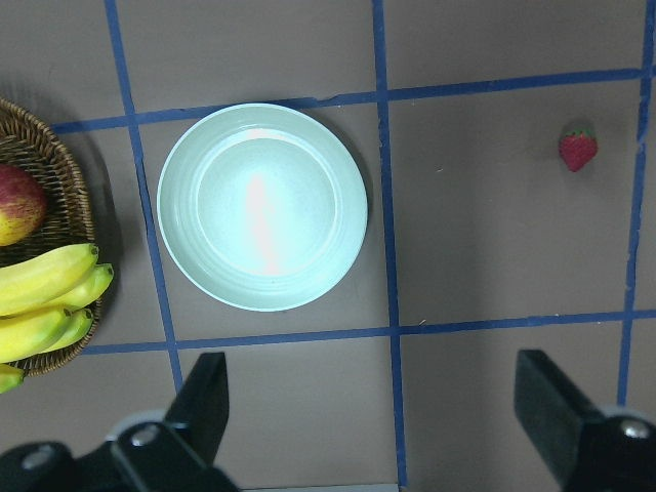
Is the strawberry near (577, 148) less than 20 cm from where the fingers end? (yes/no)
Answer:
No
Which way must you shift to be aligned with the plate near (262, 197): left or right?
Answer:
Left
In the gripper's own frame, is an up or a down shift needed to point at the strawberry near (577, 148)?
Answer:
Up
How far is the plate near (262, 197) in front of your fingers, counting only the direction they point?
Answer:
31.1 cm
